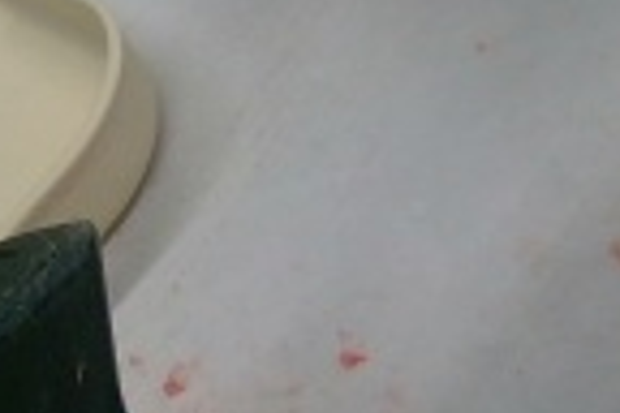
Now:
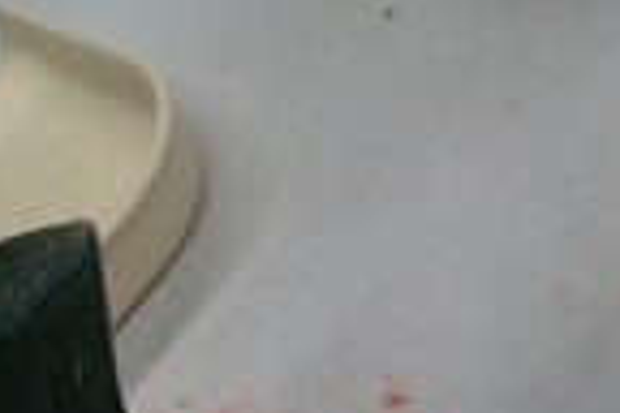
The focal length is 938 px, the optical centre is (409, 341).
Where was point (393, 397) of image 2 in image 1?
[350, 356]
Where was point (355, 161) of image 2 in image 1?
[318, 106]
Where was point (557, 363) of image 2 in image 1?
[521, 321]
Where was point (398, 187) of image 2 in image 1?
[362, 133]
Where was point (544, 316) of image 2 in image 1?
[509, 271]
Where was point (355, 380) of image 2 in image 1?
[310, 338]
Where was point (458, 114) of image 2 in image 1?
[427, 56]
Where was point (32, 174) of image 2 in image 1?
out of view
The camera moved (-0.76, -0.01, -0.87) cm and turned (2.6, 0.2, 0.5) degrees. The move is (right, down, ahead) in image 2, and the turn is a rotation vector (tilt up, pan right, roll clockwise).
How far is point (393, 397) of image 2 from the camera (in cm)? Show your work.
In image 1: (350, 356)
Lens distortion: small
Corrected for the turn = (350, 356) rotated by (-2.6, -0.2, -0.5) degrees = (347, 399)
Disparity in x = 347 - 393 = -46 px
Pixels from centre = 347 - 409 = -62 px
Depth = (focal length * move right - pixels from centre * move ahead) / disparity = (938 * (-0.76) - (-62) * (-0.87)) / (-46) = (-712.88 - 53.94) / (-46) = -766.82 / (-46) = 16.7 cm
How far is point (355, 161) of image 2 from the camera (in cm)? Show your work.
In image 1: (318, 106)
Lens distortion: small
Corrected for the turn = (318, 106) rotated by (-2.6, -0.2, -0.5) degrees = (314, 151)
Disparity in x = 314 - 355 = -41 px
Pixels from centre = 314 - 409 = -95 px
Depth = (focal length * move right - pixels from centre * move ahead) / disparity = (938 * (-0.76) - (-95) * (-0.87)) / (-41) = (-712.88 - 82.65) / (-41) = -795.53 / (-41) = 19.4 cm
